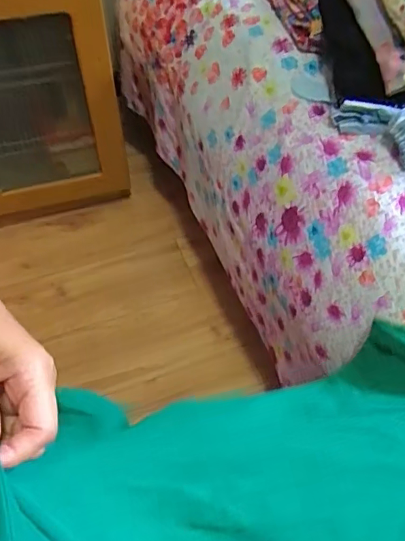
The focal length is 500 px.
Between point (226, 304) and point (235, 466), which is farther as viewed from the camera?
point (226, 304)

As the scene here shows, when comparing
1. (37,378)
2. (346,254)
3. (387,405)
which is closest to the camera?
(37,378)

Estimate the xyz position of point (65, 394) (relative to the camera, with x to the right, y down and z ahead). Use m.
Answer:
(-0.126, 0.114, 0.457)

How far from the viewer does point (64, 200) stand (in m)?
1.204

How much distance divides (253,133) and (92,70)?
49.2 centimetres

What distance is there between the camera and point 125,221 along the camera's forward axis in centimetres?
122.2

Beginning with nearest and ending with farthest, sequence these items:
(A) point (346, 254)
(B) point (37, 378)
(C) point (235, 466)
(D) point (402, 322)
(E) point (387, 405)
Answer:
(B) point (37, 378)
(C) point (235, 466)
(E) point (387, 405)
(D) point (402, 322)
(A) point (346, 254)

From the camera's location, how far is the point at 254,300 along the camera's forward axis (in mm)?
825

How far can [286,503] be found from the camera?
1.253 feet

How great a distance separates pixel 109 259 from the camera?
3.755 ft

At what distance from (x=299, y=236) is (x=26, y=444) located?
466 millimetres

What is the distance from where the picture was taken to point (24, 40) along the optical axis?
97.4 centimetres

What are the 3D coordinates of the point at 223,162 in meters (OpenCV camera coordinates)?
(0.035, -0.178, 0.830)

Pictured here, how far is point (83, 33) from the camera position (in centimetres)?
97.8

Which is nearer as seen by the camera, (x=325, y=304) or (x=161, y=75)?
(x=325, y=304)

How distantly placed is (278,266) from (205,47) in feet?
1.346

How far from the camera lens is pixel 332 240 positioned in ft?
2.052

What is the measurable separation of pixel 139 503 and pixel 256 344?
0.653m

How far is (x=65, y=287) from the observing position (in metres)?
1.107

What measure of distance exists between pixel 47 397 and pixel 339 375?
1.164 ft

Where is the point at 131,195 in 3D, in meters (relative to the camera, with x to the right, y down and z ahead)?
(-0.185, -0.195, 1.318)

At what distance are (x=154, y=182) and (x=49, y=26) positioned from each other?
0.487 metres

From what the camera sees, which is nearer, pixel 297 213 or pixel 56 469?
pixel 56 469
